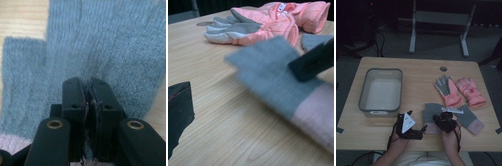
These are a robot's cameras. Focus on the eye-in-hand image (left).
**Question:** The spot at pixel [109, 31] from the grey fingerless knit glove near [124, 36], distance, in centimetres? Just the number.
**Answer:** 0.8

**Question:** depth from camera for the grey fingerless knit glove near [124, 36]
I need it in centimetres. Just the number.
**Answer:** 10.0

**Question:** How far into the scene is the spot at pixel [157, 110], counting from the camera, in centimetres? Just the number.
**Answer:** 13.1

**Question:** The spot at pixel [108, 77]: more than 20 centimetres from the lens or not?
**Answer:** No

